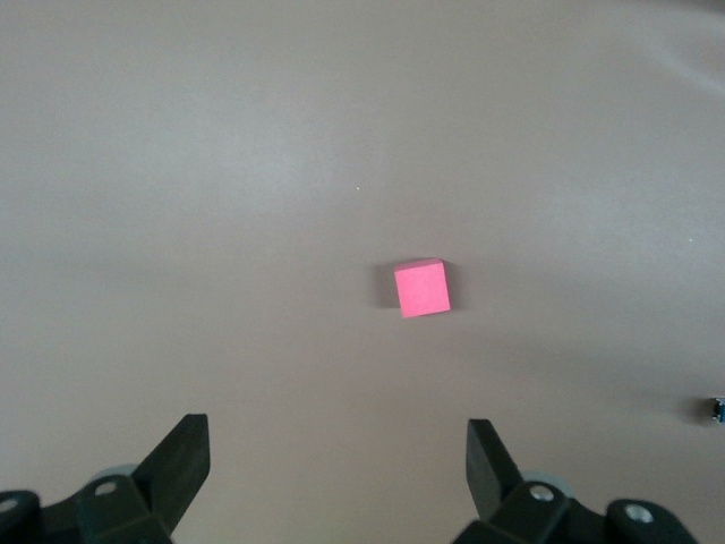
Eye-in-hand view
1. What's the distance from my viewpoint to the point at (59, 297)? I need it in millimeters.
Approximately 638 mm.
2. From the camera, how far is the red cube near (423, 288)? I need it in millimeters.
Approximately 536 mm.
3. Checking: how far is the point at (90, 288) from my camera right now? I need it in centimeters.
Approximately 63.2 cm.
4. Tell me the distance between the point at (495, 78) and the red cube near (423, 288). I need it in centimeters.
Approximately 28.0 cm.
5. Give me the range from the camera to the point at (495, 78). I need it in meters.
Approximately 0.549 m.
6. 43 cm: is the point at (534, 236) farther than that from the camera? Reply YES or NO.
YES.
